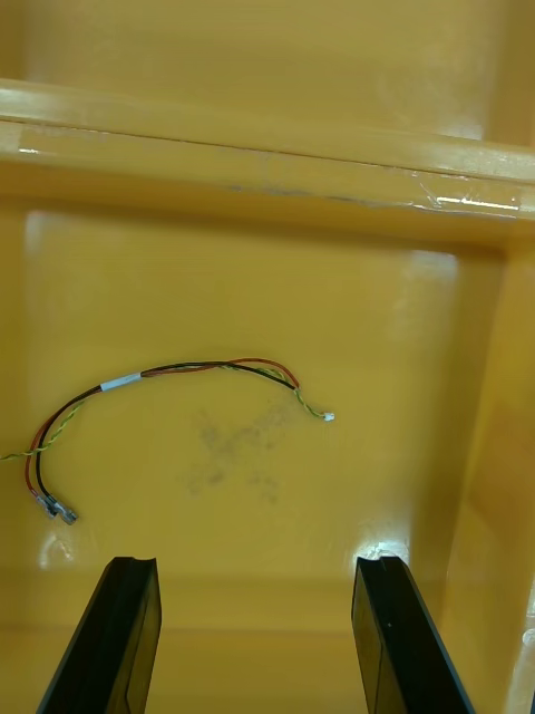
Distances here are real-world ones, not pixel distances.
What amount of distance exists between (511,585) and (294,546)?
0.418 ft

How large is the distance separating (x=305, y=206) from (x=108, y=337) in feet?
0.43

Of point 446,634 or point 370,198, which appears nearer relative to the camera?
point 370,198

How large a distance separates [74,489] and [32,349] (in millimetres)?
88

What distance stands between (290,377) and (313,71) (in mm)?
169

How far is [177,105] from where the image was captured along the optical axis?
0.17 metres

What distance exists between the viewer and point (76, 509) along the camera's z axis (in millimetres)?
269

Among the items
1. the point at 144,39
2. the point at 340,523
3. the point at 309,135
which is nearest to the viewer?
the point at 309,135

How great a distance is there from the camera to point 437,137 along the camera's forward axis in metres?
0.19

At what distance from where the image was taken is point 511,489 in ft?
0.84

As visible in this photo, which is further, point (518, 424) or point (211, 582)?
point (211, 582)

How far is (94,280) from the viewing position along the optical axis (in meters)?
0.25

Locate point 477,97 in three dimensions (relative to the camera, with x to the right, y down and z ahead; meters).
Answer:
(0.124, -0.146, 0.246)

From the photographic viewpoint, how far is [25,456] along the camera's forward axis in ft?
0.85

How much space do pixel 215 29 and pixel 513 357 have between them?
24.7 cm

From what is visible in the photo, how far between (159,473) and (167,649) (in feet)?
0.39

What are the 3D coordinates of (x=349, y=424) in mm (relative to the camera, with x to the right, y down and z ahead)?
(57, 42, 273)

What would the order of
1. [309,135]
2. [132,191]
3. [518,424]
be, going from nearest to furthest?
[309,135] → [132,191] → [518,424]

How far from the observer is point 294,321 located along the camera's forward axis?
0.851 ft

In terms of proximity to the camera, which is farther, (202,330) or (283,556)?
(283,556)

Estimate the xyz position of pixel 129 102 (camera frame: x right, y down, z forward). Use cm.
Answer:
(-5.1, -10.1, 17.3)

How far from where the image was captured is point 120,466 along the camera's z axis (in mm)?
266

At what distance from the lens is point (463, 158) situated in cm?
18.7
